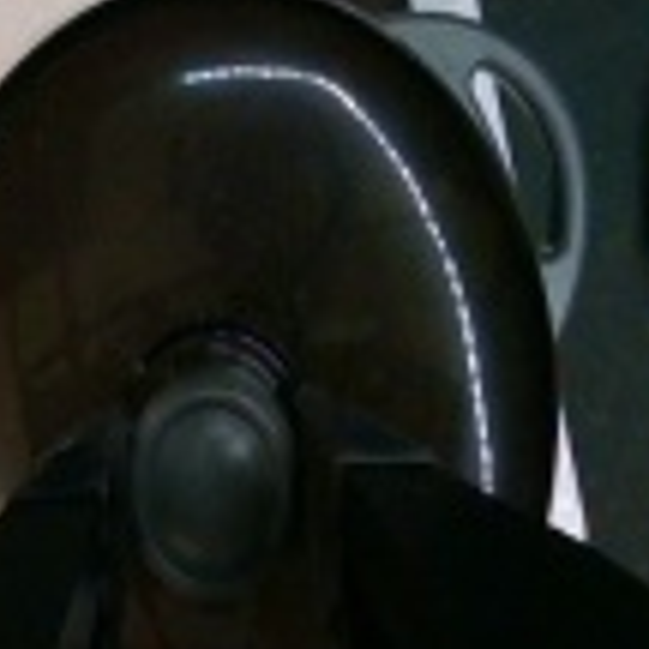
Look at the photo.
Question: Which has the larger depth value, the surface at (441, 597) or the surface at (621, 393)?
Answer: the surface at (621, 393)

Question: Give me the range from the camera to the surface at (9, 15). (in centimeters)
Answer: 21.4 cm

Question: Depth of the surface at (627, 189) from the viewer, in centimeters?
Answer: 27.9 cm

